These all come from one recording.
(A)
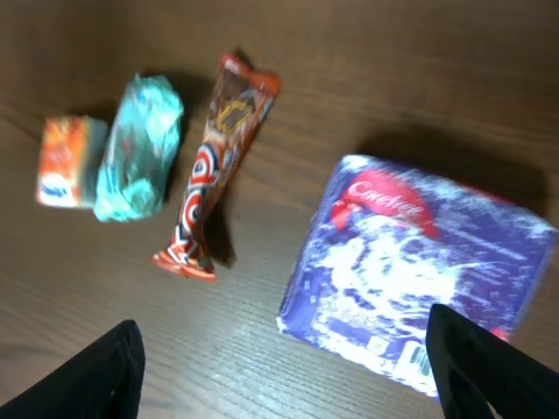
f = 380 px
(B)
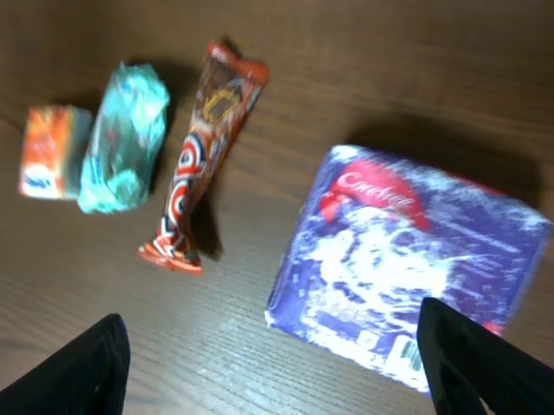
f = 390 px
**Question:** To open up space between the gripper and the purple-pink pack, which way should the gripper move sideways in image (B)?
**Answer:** Left

